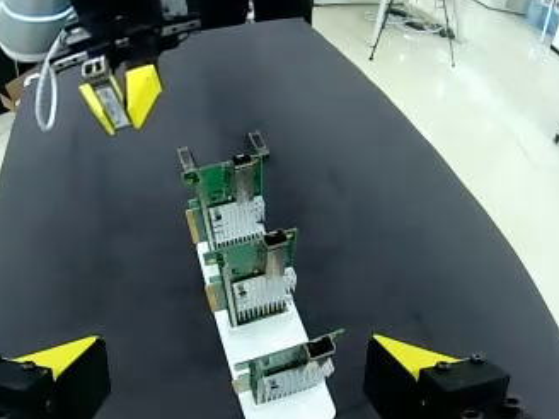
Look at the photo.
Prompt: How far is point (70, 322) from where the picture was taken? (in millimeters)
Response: I'd say 332 millimetres.

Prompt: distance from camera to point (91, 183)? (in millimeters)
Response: It's roughly 459 millimetres from the lens.

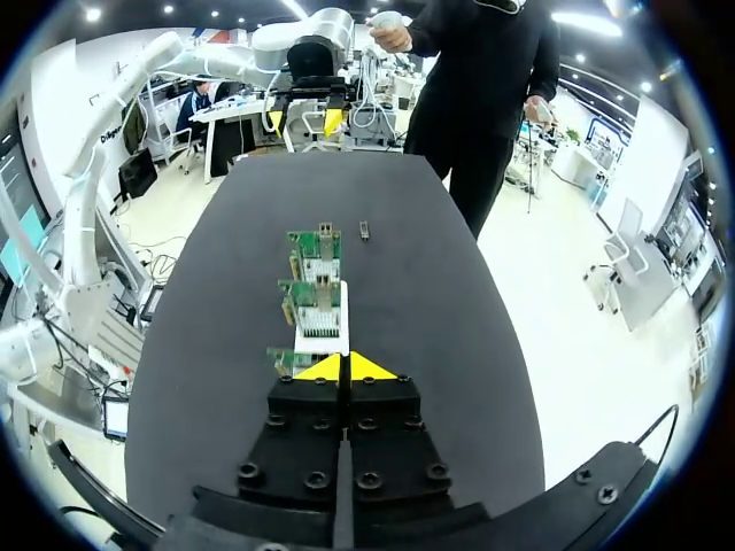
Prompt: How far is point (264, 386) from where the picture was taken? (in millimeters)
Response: I'd say 298 millimetres.

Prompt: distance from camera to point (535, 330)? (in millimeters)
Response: It's roughly 1174 millimetres from the lens.

